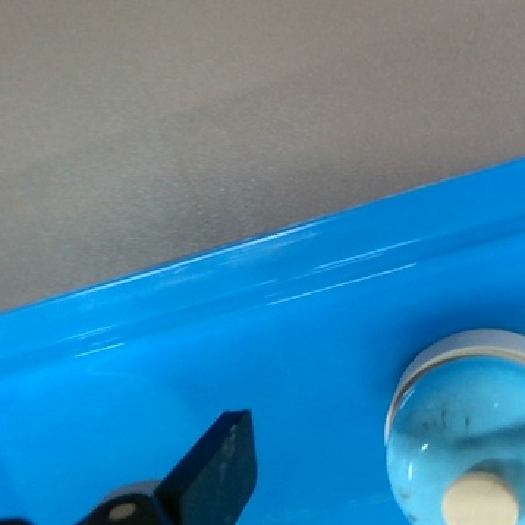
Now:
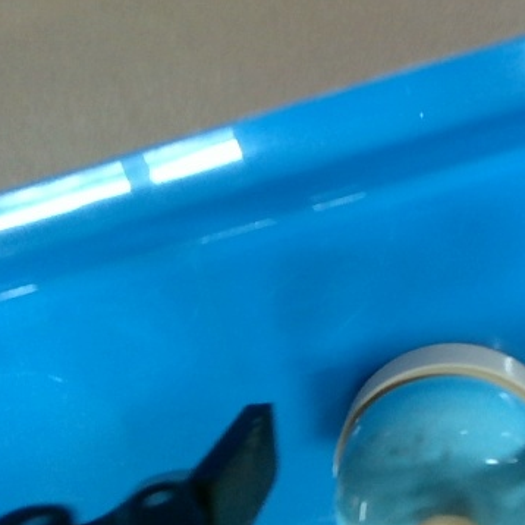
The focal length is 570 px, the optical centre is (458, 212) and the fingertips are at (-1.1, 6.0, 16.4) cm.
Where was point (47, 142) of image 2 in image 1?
[133, 230]
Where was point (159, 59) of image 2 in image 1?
[218, 164]
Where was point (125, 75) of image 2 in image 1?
[191, 177]
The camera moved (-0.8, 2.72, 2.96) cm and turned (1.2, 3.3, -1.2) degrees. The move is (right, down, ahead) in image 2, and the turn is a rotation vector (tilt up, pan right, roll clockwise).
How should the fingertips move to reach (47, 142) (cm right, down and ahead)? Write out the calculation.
In image 1: (133, 230)
Lens distortion: small
Corrected for the turn = (133, 230) rotated by (-1.2, -3.3, 1.2) degrees = (87, 235)
Shift in y = 235 − 142 = 93 px
Pixels from centre = 235 − 212 = 23 px
Depth = (focal length × move down − pixels from centre × move ahead) ÷ shift = (570 × 2.72 − 23 × 2.96) ÷ 93 = (1550.4 − 68.08) ÷ 93 = 1482.32 ÷ 93 = 15.9 cm
Right of the camera = (x − centre x) × depth ÷ focal length = (47 − 458) × 15.9 ÷ 570 = -11.5 cm
Down from the camera = (y − centre y) × depth ÷ focal length = (142 − 212) × 15.9 ÷ 570 = -2.0 cm
Offset = (right, down, depth) − fingertips = (-11.5, -2.0, 15.9) − (-1.1, 6.0, 16.4) = (-10.4, -8.0, -0.5) cm
Between the fingers? no
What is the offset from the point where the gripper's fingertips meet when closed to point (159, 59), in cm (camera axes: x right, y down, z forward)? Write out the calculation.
In image 1: (218, 164)
Lens distortion: small
Corrected for the turn = (218, 164) rotated by (-1.2, -3.3, 1.2) degrees = (180, 169)
Shift in y = 169 − 59 = 110 px
Pixels from centre = 169 − 212 = -43 px
Depth = (focal length × move down − pixels from centre × move ahead) ÷ shift = (570 × 2.72 − (-43) × 2.96) ÷ 110 = (1550.4 − (-127.28)) ÷ 110 = 1677.68 ÷ 110 = 15.3 cm
Right of the camera = (x − centre x) × depth ÷ focal length = (159 − 458) × 15.3 ÷ 570 = -8.0 cm
Down from the camera = (y − centre y) × depth ÷ focal length = (59 − 212) × 15.3 ÷ 570 = -4.1 cm
Offset = (right, down, depth) − fingertips = (-8.0, -4.1, 15.3) − (-1.1, 6.0, 16.4) = (-6.9, -10.1, -1.1) cm
Between the fingers? no
